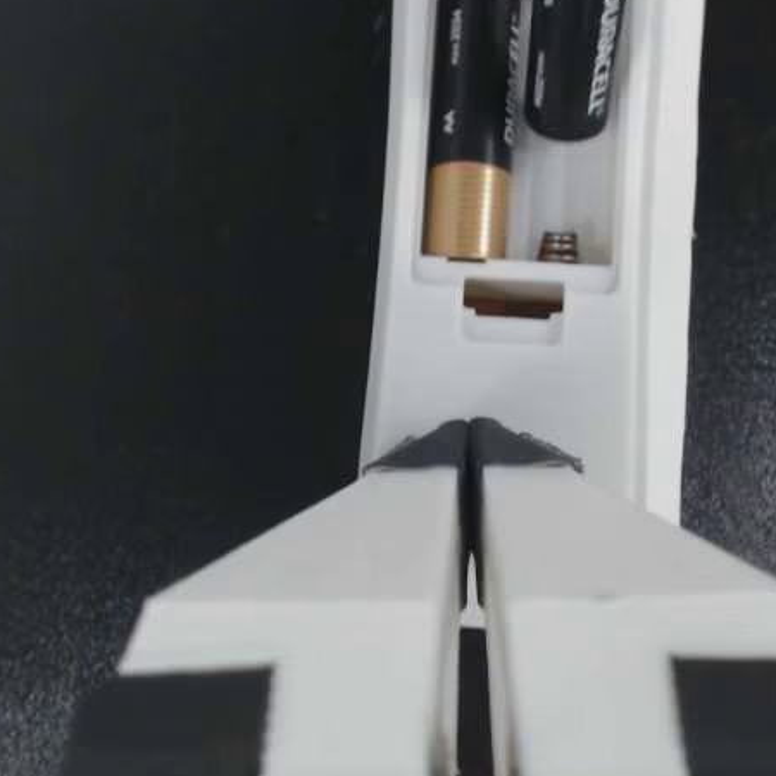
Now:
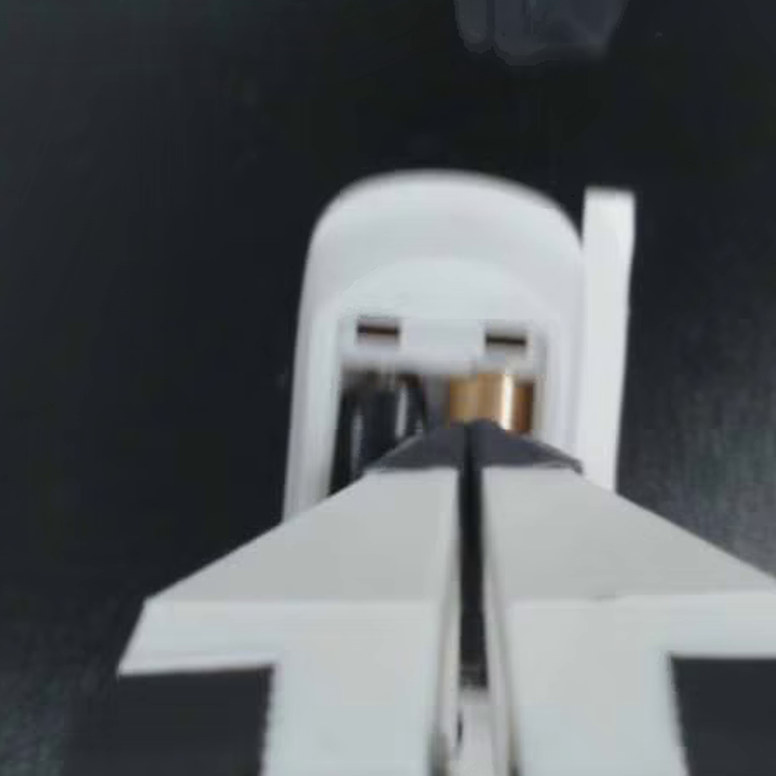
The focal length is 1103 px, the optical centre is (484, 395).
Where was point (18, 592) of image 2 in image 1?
[132, 187]
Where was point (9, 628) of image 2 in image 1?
[125, 220]
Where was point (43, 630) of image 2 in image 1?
[157, 221]
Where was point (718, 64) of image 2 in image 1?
out of view
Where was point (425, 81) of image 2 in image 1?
out of view
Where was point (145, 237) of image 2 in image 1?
out of view
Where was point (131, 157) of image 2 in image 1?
out of view
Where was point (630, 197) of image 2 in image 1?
out of view
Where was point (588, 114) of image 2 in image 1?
out of view
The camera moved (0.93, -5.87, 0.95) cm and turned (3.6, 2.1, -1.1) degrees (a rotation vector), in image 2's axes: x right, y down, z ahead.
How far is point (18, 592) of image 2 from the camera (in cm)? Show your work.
In image 1: (132, 187)
Lens distortion: small
Without the rotation = (132, 187) rotated by (-3.6, -2.1, 1.1) degrees = (94, 249)
Disparity in y = 249 − 592 = -343 px
Pixels from centre = 249 − 395 = -146 px
Depth = (focal length × move down − pixels from centre × move ahead) / disparity = (1103 × (-5.87) − (-146) × 0.95) / (-343) = (-6474.61 − (-138.7)) / (-343) = -6335.91 / (-343) = 18.5 cm
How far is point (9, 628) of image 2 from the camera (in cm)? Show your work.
In image 1: (125, 220)
Lens distortion: small
Without the rotation = (125, 220) rotated by (-3.6, -2.1, 1.1) degrees = (86, 281)
Disparity in y = 281 − 628 = -347 px
Pixels from centre = 281 − 395 = -114 px
Depth = (focal length × move down − pixels from centre × move ahead) / disparity = (1103 × (-5.87) − (-114) × 0.95) / (-347) = (-6474.61 − (-108.3)) / (-347) = -6366.31 / (-347) = 18.3 cm
